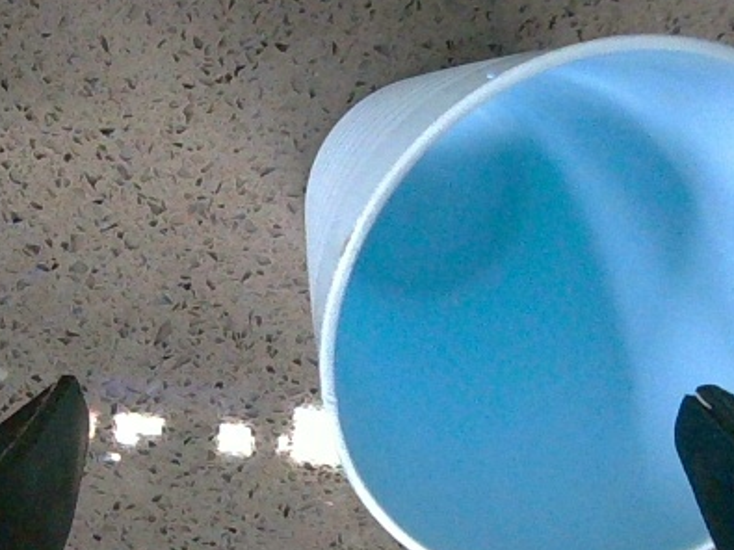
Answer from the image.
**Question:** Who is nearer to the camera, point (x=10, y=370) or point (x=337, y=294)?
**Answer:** point (x=337, y=294)

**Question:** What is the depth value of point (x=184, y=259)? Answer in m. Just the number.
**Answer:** 0.166

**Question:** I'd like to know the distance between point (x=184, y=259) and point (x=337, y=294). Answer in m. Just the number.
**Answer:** 0.093

